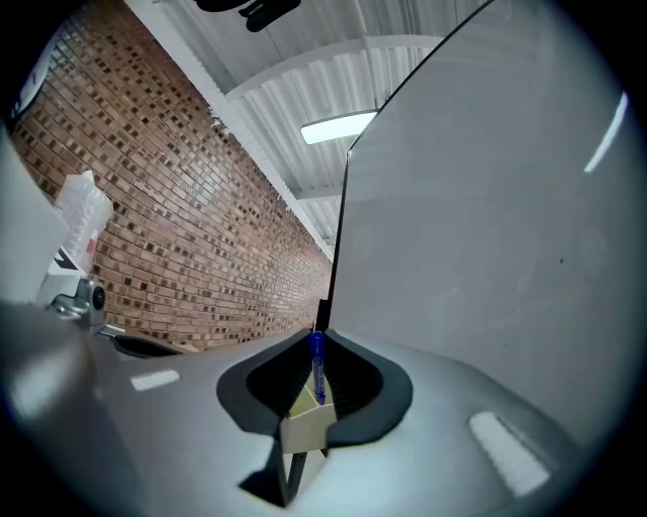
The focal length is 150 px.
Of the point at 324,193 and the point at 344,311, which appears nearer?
the point at 344,311

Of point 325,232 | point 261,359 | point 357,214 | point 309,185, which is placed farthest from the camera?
point 325,232

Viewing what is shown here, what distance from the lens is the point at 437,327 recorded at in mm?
130

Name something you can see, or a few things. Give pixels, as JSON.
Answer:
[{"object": "marker", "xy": [317, 363]}]

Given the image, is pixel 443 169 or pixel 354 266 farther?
pixel 354 266

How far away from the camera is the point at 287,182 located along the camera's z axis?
248.9 centimetres

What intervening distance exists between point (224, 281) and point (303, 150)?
195.8 cm

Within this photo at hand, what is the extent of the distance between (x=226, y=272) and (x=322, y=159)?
6.419 ft

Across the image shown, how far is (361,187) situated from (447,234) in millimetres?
282

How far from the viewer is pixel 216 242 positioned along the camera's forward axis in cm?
119.6

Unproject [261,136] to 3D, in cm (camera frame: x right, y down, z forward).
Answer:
(-85.7, -165.7, 171.5)

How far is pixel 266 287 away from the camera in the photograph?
187.0cm

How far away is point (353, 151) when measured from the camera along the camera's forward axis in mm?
508

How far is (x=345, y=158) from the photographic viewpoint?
1.960 metres

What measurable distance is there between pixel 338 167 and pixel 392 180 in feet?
7.279

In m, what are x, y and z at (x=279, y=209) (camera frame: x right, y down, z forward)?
(-0.625, -0.667, 2.091)

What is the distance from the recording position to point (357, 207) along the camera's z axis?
368mm

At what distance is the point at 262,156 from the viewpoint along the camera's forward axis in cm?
163.6
